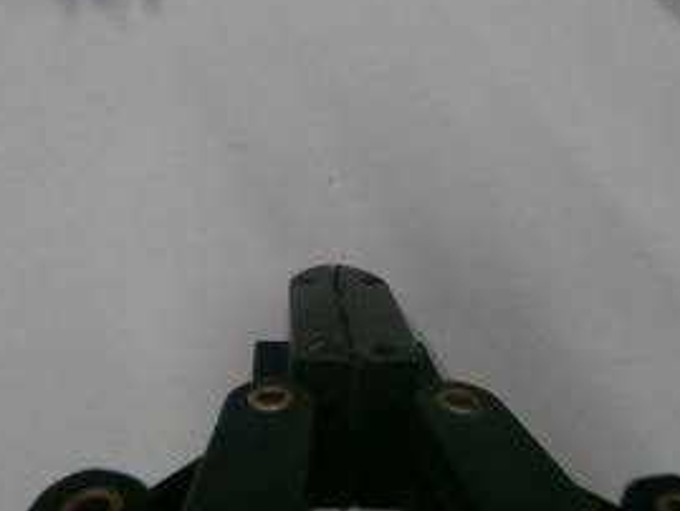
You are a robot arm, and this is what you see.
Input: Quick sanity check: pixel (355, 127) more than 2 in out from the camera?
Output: Yes.
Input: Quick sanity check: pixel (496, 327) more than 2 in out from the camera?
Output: Yes.
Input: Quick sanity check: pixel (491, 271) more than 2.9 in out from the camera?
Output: Yes.
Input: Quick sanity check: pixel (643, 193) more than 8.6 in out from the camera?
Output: No.
